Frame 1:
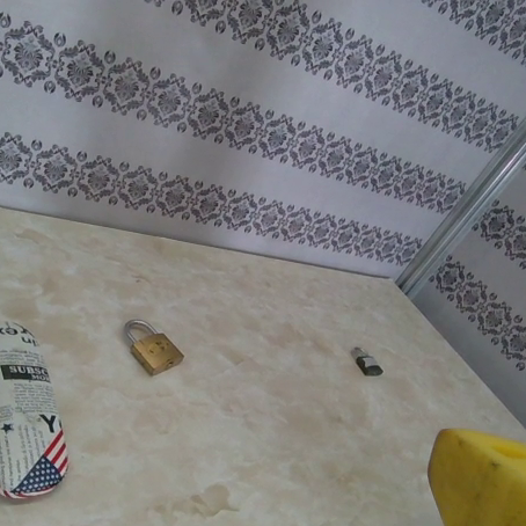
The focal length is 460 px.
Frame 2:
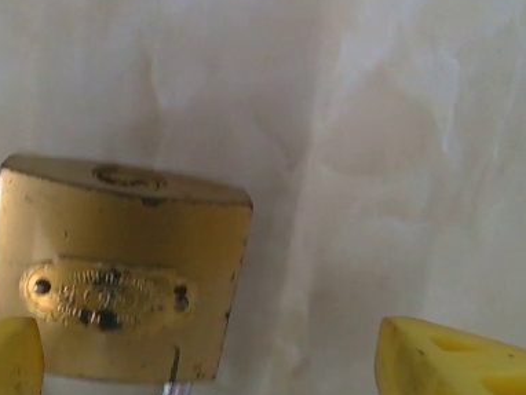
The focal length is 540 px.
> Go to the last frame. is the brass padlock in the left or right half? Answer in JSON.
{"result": "left"}
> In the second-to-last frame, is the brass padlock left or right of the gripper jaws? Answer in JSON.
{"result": "left"}
